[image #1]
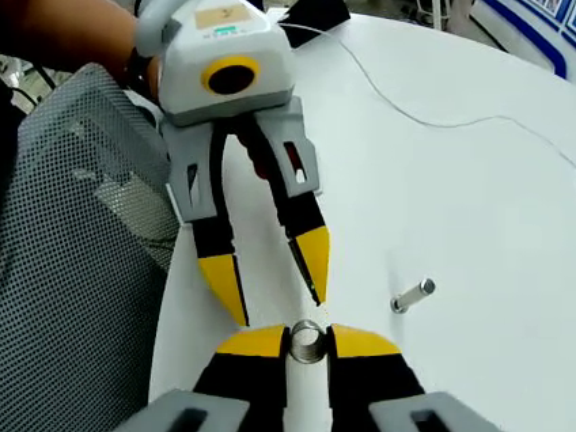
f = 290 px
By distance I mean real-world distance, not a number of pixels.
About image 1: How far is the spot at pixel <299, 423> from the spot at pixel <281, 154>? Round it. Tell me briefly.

~20 centimetres

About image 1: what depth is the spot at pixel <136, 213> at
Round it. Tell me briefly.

Approximately 25 centimetres.

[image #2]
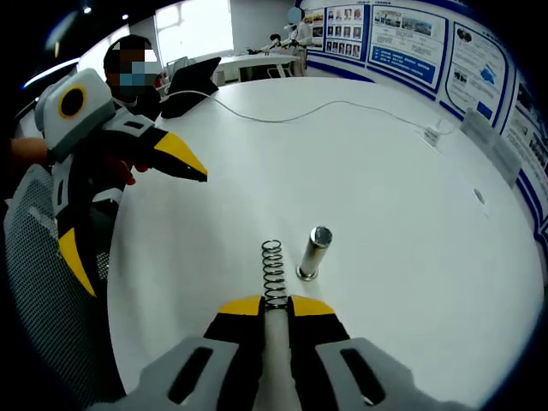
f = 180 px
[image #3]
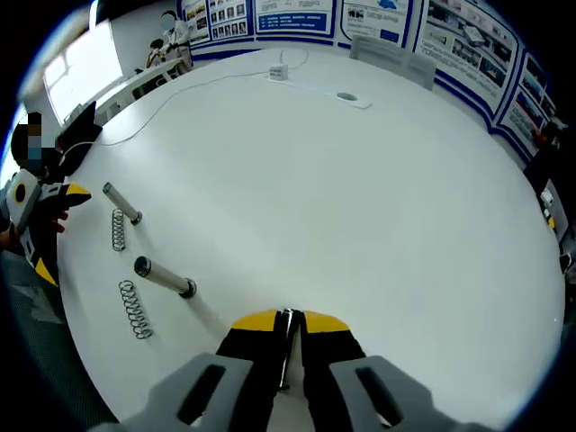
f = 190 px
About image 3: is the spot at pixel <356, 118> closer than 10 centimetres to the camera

no

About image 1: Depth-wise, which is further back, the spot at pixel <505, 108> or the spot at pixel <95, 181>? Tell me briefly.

The spot at pixel <505, 108> is the farther one.

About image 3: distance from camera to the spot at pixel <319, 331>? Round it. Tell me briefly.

It's roughly 8 centimetres from the lens.

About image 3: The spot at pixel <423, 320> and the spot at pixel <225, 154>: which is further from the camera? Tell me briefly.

The more distant is the spot at pixel <225, 154>.

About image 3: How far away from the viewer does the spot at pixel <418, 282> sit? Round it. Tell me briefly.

About 13 centimetres.

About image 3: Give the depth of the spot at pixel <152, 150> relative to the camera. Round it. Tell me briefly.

It's roughly 22 centimetres from the lens.

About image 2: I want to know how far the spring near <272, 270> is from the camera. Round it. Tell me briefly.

About 13 centimetres.

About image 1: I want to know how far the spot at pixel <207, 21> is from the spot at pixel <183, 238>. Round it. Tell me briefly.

~20 centimetres

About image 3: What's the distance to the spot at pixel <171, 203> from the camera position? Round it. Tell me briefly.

Somewhere near 17 centimetres.

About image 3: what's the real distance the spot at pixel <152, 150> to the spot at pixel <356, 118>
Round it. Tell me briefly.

Roughly 32 centimetres in a straight line.

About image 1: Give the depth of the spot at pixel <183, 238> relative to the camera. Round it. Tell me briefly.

26 centimetres.

